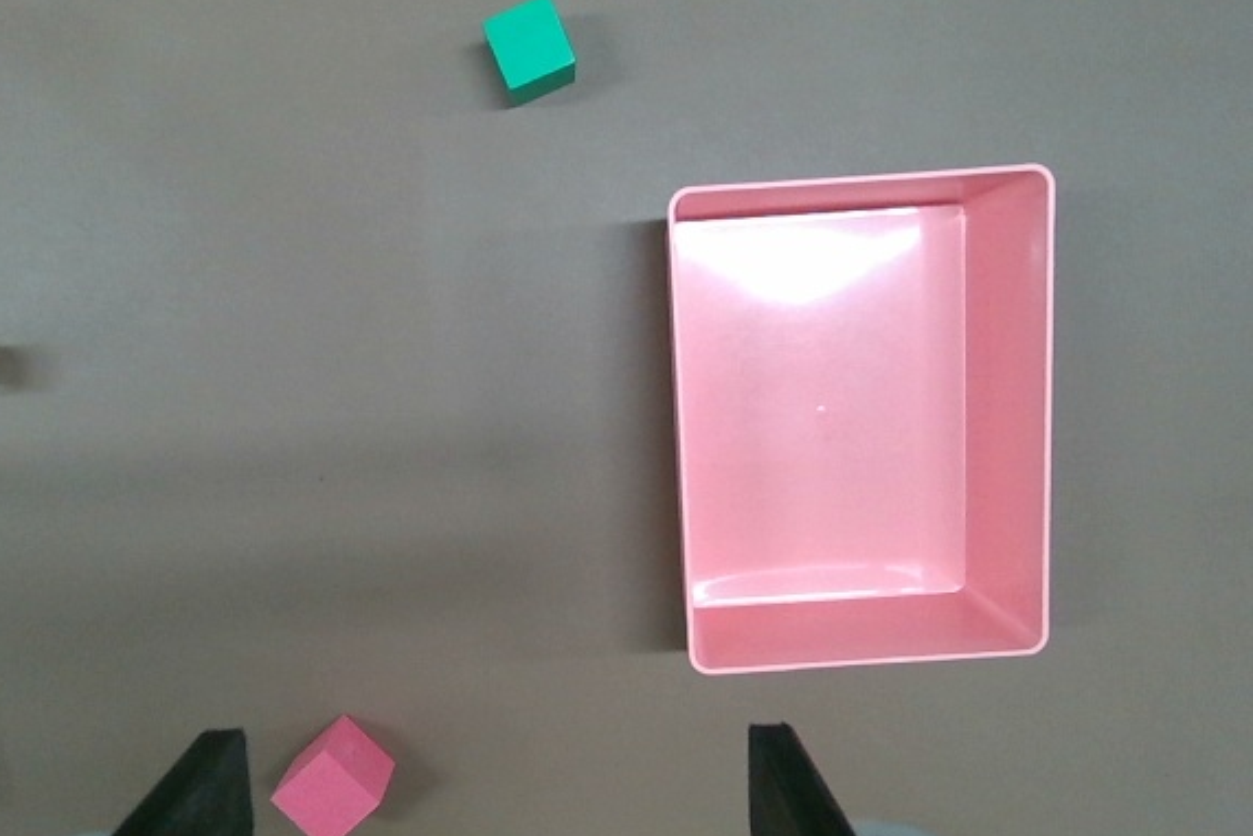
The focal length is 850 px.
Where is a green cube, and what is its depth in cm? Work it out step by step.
Location: (534, 53)
Edges: (515, 8), (548, 91)
Size in pixels = sqrt((548 - 515)**2 + (91 - 8)**2) = 89 px
Real size ~ 5.7 cm
Distance = focal length * real size / size in pixels = 850 * 5.7 / 89 = 54.4 cm
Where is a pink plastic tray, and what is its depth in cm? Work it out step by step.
Location: (865, 317)
Edges: (679, 427), (1050, 412)
Size in pixels = sqrt((1050 - 679)**2 + (427 - 412)**2) = 371 px
Real size ~ 25.0 cm
Distance = focal length * real size / size in pixels = 850 * 25.0 / 371 = 57.3 cm
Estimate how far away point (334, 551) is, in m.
0.670
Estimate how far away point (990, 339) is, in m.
0.607
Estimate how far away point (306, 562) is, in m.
0.672
